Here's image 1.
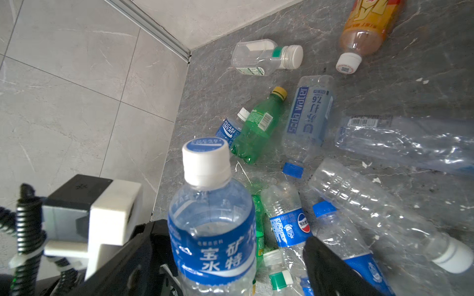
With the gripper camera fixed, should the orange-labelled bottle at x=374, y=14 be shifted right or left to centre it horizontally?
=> left
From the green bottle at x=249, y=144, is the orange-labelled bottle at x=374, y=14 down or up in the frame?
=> up
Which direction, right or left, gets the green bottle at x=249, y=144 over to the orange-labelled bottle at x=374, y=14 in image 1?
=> right
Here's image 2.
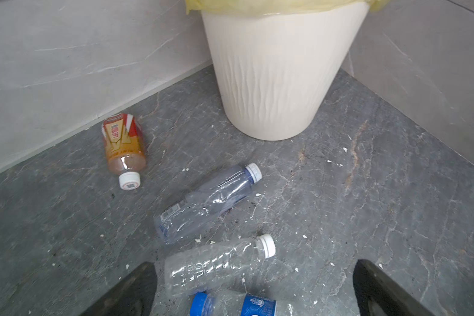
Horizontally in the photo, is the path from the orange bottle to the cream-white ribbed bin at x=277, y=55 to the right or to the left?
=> right
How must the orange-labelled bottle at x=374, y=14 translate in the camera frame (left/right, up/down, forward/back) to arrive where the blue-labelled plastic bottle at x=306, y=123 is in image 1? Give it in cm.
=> 8.0 centimetres left / 13.9 centimetres down / 3.1 centimetres forward
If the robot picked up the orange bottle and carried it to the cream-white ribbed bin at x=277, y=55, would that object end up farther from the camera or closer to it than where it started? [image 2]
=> closer
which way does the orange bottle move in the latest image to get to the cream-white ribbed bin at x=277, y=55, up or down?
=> up
